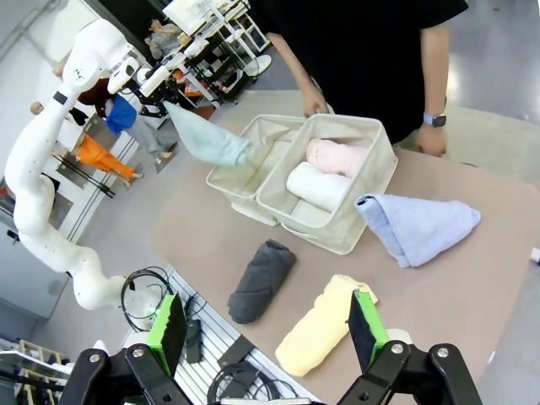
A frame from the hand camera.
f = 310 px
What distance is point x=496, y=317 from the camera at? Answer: ~0.410 m
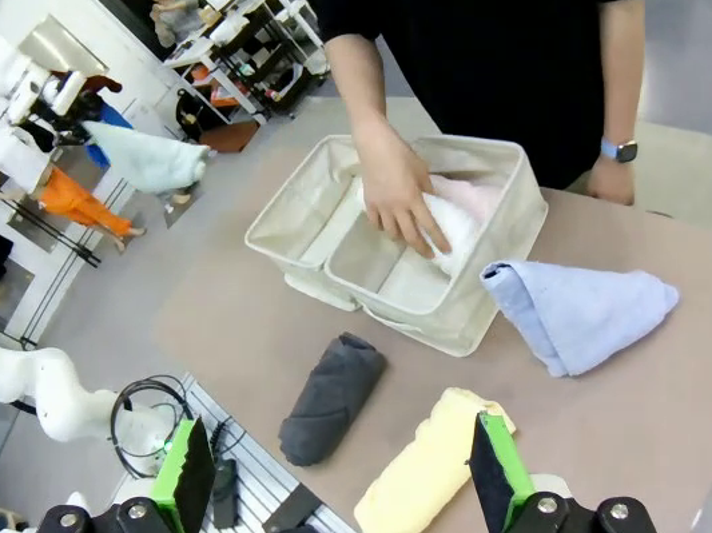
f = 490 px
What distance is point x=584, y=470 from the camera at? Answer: ~0.509 m
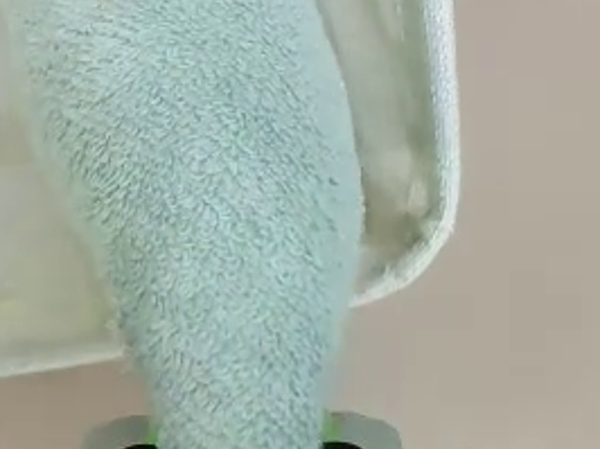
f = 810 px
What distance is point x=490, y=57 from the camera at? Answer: ~0.334 m
